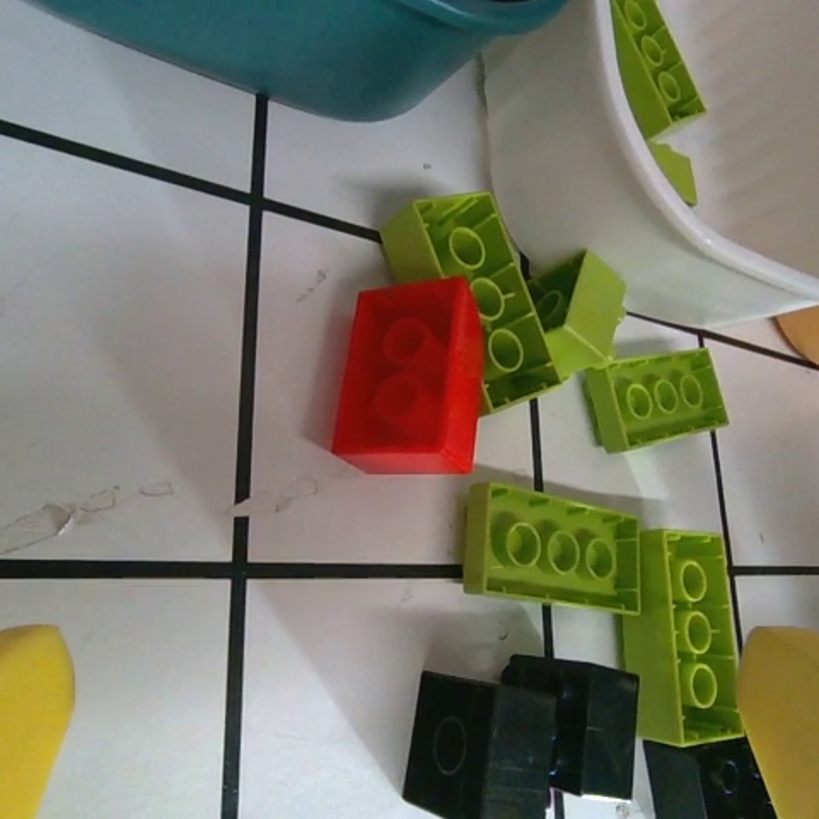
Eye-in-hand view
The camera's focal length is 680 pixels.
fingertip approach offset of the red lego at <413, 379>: 0.088 metres
